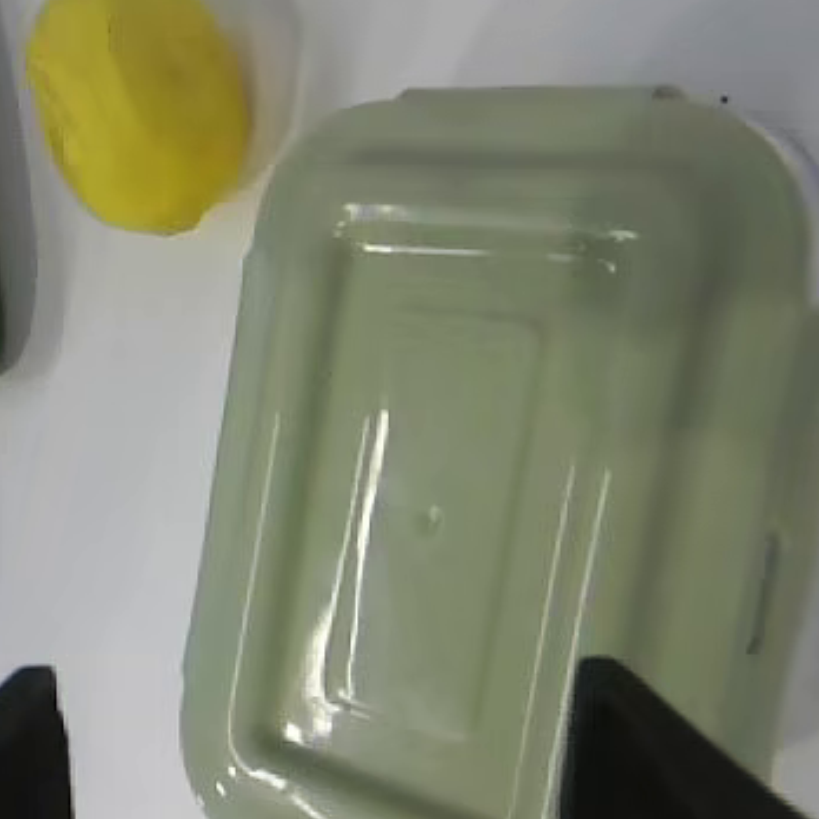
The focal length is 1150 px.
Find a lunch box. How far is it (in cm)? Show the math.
Location: (502, 530)
Endpoints: (215, 467), (809, 580)
Span in pixels = √((809 − 215)² + (580 − 467)²) = 605 px
True span ≈ 10.9 cm
Depth = focal length × true span / span in pixels = 1150 × 10.9 / 605 = 20.7 cm
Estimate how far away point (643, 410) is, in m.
0.18
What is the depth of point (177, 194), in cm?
27.3
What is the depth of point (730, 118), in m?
0.18
